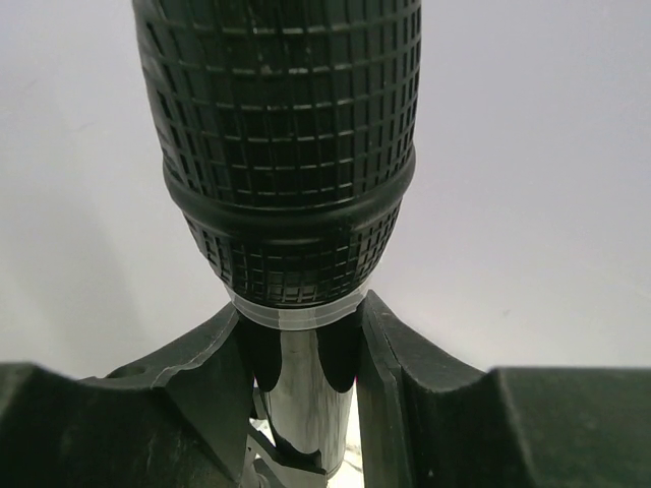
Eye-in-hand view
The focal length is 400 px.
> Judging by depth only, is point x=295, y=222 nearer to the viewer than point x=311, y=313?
Yes.
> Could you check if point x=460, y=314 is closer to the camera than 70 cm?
Yes.
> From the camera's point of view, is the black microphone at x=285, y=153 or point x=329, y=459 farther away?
Point x=329, y=459.
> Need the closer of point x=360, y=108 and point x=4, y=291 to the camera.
Point x=360, y=108.
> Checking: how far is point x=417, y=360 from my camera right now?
8.1 cm.
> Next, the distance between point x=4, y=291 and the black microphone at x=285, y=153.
80.5 cm.
